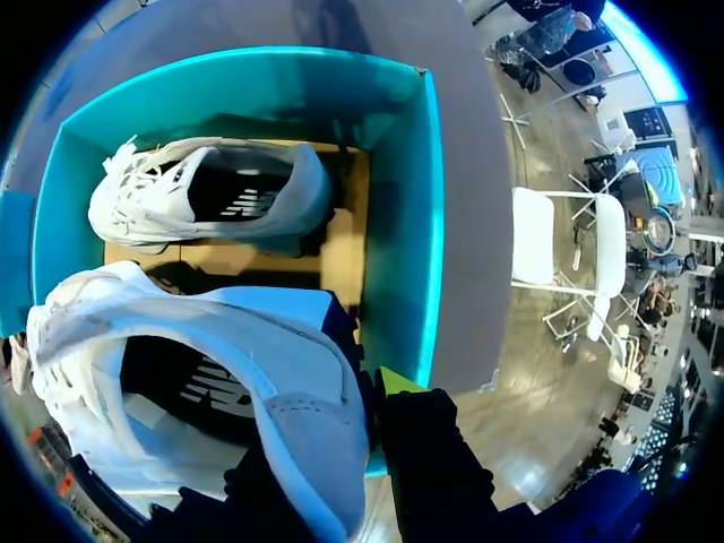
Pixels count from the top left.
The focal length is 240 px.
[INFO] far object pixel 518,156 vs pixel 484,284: Pixel 518,156.
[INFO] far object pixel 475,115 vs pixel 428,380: Pixel 475,115.
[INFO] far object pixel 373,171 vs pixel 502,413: Pixel 502,413.
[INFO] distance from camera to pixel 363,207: 25.3 centimetres.
